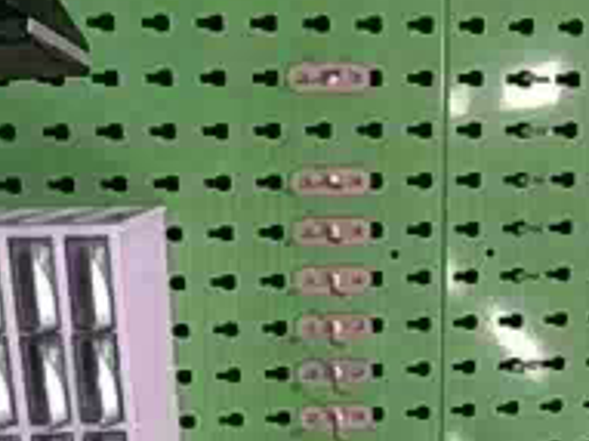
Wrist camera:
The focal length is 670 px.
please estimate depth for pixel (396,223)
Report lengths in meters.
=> about 0.667m
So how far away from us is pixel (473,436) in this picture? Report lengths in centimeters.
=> about 69.3cm
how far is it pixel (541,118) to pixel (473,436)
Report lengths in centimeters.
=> about 34.5cm
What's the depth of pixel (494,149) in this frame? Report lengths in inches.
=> about 25.7in
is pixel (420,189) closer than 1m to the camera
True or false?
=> true
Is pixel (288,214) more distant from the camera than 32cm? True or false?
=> true
